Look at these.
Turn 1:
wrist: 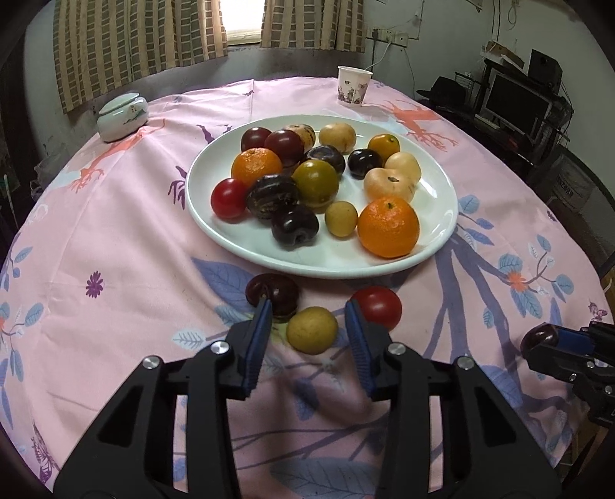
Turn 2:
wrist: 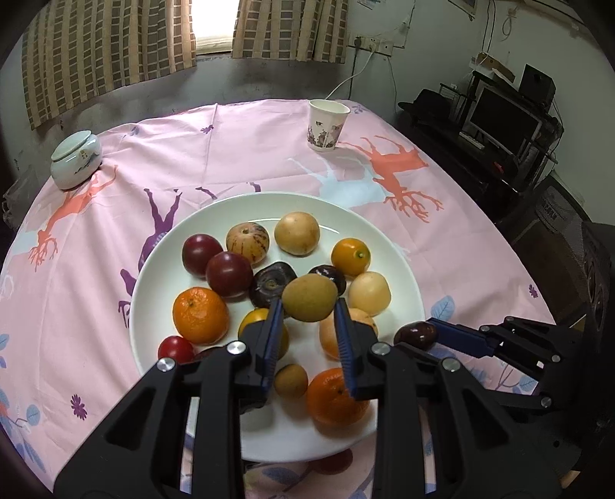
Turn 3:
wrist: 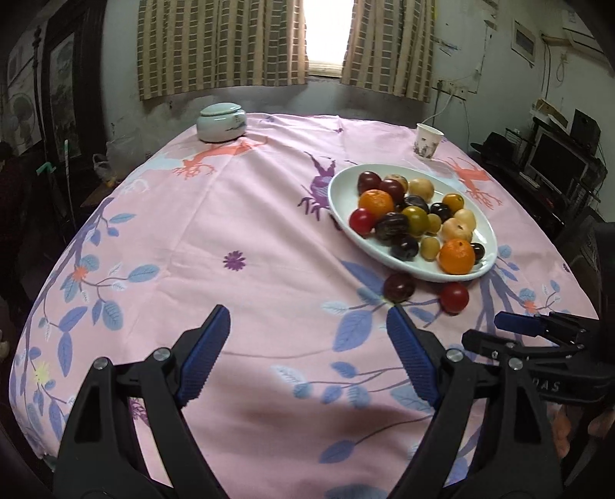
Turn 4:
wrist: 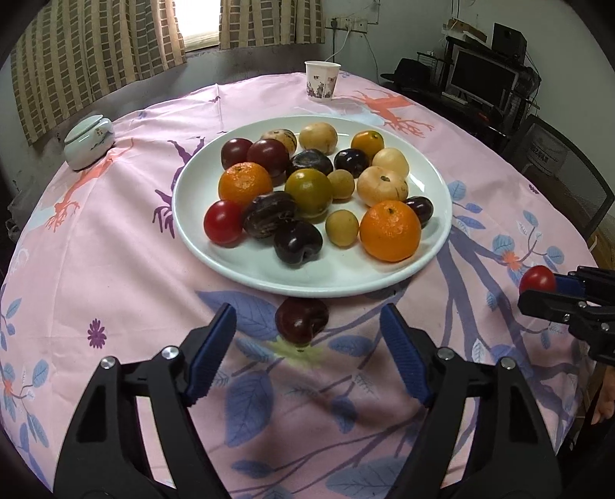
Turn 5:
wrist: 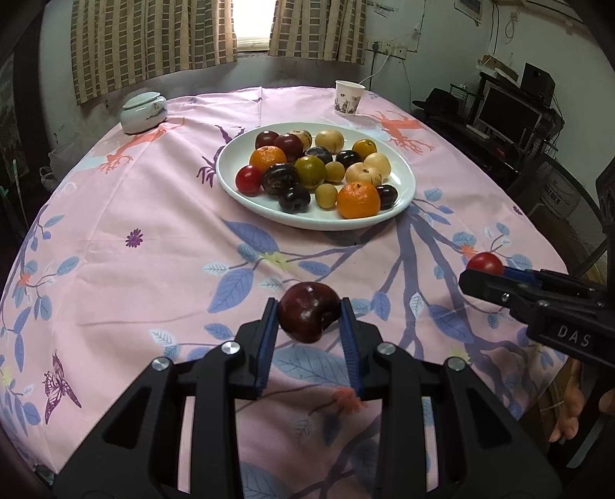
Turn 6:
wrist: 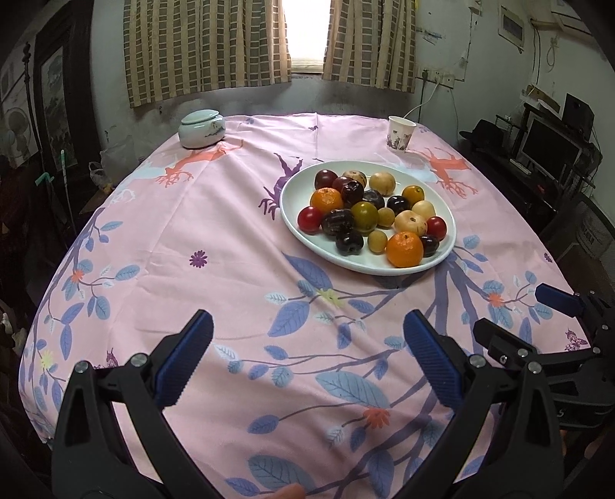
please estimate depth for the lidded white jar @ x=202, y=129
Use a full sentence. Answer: Seen from the camera, the lidded white jar @ x=202, y=129 lies at a depth of 51.8 cm.
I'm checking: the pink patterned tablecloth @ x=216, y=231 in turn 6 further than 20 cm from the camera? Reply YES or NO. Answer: YES
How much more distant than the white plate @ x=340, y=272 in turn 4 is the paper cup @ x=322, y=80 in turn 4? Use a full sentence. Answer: Along the optical axis, the paper cup @ x=322, y=80 in turn 4 is offset behind the white plate @ x=340, y=272 in turn 4 by 21.5 cm.
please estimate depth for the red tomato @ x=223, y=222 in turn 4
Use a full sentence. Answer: The red tomato @ x=223, y=222 in turn 4 appears at a camera distance of 16.1 cm.
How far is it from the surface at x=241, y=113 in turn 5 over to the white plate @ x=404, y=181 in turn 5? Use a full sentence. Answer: The white plate @ x=404, y=181 in turn 5 lies at a distance from the surface at x=241, y=113 in turn 5 of about 41.4 cm.
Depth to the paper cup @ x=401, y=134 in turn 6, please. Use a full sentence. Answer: The distance between the camera and the paper cup @ x=401, y=134 in turn 6 comes out to 50.0 cm.
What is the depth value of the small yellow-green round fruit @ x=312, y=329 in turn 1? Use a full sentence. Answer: Measured from the camera, the small yellow-green round fruit @ x=312, y=329 in turn 1 is 11.9 cm away.
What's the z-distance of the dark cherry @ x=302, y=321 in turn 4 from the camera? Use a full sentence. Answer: The camera is separated from the dark cherry @ x=302, y=321 in turn 4 by 12.9 cm.
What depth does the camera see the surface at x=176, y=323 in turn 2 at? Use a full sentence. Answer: The range from the camera to the surface at x=176, y=323 in turn 2 is 15.2 cm.
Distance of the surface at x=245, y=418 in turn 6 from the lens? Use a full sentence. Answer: The depth of the surface at x=245, y=418 in turn 6 is 15.0 cm.
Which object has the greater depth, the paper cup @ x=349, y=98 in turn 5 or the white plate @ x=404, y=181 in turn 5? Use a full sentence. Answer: Of the pair the paper cup @ x=349, y=98 in turn 5 and the white plate @ x=404, y=181 in turn 5, the one farther out is the paper cup.
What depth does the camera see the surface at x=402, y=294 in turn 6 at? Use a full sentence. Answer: From the look of it, the surface at x=402, y=294 in turn 6 is 25.1 cm from the camera.
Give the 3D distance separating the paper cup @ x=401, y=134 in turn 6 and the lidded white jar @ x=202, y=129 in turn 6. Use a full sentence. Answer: The actual distance between the paper cup @ x=401, y=134 in turn 6 and the lidded white jar @ x=202, y=129 in turn 6 is close to 50.1 cm.
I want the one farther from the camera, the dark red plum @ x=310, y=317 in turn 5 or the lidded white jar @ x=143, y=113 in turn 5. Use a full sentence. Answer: Of the dark red plum @ x=310, y=317 in turn 5 and the lidded white jar @ x=143, y=113 in turn 5, the one farther from the camera is the lidded white jar.
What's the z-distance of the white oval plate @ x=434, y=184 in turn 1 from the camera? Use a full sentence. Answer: The white oval plate @ x=434, y=184 in turn 1 lies at roughly 21.5 cm from the camera.
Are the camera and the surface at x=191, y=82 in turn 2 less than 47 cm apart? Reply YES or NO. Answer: NO
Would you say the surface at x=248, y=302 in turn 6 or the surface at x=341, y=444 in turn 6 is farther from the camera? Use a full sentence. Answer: When the surface at x=248, y=302 in turn 6 and the surface at x=341, y=444 in turn 6 are compared by camera distance, the farther is the surface at x=248, y=302 in turn 6.
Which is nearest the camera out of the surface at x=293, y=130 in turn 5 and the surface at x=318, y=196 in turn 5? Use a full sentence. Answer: Comparing the surface at x=293, y=130 in turn 5 and the surface at x=318, y=196 in turn 5, the smaller distance from the camera belongs to the surface at x=318, y=196 in turn 5.
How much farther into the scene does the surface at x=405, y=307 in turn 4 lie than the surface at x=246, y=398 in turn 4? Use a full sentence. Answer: How much farther the surface at x=405, y=307 in turn 4 is than the surface at x=246, y=398 in turn 4 from the camera: 4.0 cm.
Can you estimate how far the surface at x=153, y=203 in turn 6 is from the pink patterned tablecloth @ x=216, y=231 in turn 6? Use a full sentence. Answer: The pink patterned tablecloth @ x=216, y=231 in turn 6 and the surface at x=153, y=203 in turn 6 are 16.8 cm apart.
